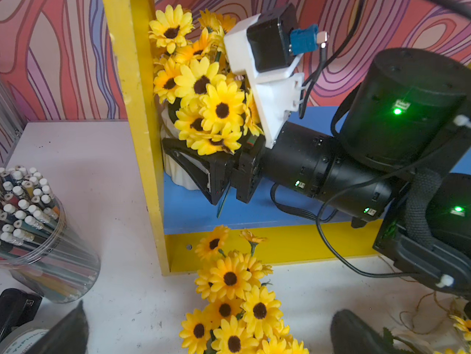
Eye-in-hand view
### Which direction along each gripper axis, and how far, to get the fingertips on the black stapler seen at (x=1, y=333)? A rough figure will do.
25 cm to the left, 20 cm down and 13 cm forward

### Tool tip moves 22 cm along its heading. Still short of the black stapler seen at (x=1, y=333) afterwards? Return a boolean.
false

